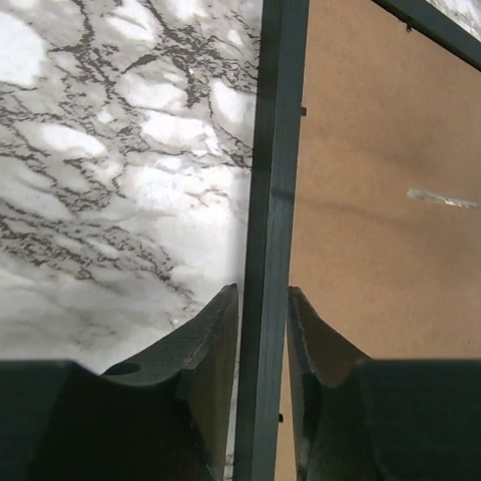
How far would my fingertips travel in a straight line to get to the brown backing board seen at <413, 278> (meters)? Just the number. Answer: 0.148
